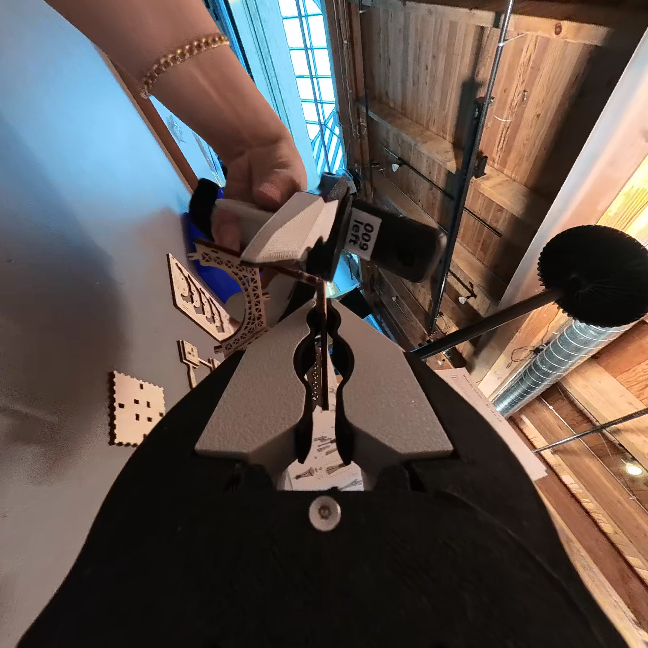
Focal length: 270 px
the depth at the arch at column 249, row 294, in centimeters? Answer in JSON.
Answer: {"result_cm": 13.3}
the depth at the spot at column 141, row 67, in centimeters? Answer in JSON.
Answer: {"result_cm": 17.7}
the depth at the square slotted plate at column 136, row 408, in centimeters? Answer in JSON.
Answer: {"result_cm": 17.9}
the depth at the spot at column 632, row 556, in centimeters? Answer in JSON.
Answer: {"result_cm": 329.9}
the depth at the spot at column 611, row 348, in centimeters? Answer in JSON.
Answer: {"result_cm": 268.5}
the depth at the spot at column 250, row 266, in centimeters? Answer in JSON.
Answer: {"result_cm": 10.5}
